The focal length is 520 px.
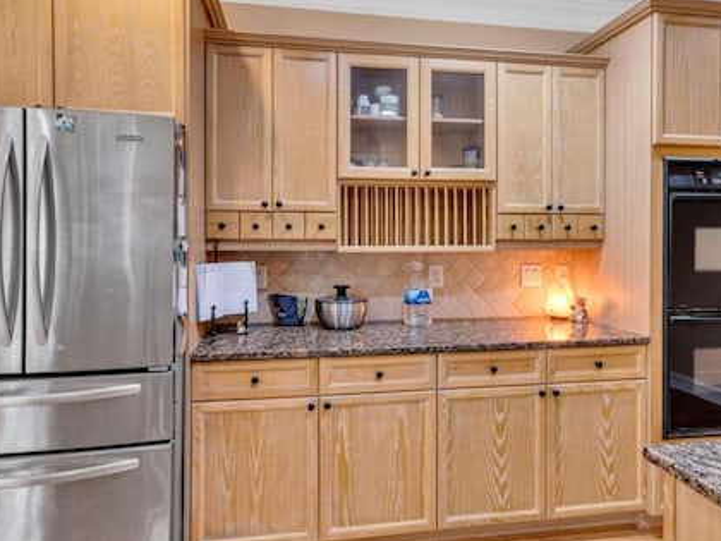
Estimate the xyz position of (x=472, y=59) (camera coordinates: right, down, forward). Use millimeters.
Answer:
(585, -1098, 2604)

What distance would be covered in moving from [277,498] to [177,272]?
1033mm

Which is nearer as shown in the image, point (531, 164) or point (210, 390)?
point (210, 390)

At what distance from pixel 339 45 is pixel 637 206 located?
1.65 meters

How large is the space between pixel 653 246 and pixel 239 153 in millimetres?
2005

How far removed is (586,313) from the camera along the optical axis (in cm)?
283

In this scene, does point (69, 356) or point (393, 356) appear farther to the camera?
point (393, 356)

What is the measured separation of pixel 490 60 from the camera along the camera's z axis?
262 centimetres

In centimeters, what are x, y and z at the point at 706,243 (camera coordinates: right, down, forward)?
(165, -13, 241)

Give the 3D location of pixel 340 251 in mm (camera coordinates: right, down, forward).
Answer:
(-98, -101, 2627)

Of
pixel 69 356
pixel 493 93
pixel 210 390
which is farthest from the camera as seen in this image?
pixel 493 93

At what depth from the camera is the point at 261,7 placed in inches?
108

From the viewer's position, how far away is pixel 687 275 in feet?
7.90

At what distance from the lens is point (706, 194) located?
2389mm

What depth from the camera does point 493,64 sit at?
262cm

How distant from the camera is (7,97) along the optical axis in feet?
6.27

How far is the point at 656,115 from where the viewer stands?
7.68ft

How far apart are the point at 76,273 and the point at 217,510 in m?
1.11

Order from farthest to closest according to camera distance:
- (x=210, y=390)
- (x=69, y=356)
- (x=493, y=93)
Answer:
(x=493, y=93), (x=210, y=390), (x=69, y=356)

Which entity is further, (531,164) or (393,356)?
(531,164)

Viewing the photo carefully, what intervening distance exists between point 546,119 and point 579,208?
50cm

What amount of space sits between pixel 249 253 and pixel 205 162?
60 cm

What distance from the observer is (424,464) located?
2.29m
